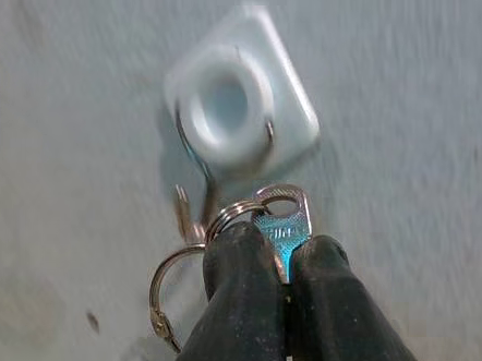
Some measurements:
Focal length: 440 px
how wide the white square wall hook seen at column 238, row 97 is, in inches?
Looks like 1.5 inches.
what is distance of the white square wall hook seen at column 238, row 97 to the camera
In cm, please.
Estimated at 12.7 centimeters.
